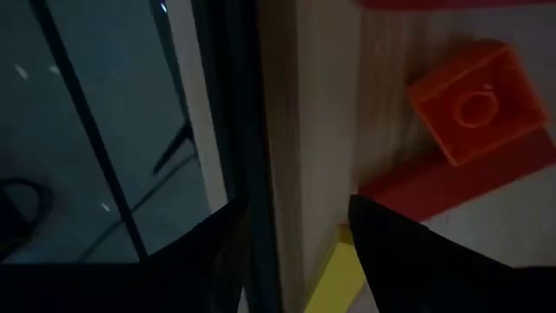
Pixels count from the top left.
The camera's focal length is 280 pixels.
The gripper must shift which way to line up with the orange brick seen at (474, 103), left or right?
For the orange brick seen at (474, 103), it's right.

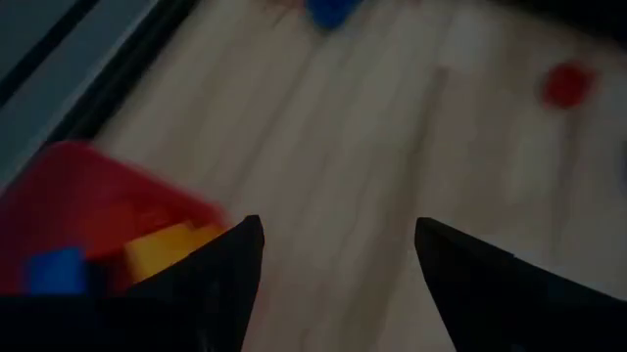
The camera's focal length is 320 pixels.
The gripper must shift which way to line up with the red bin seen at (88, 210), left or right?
For the red bin seen at (88, 210), it's left.

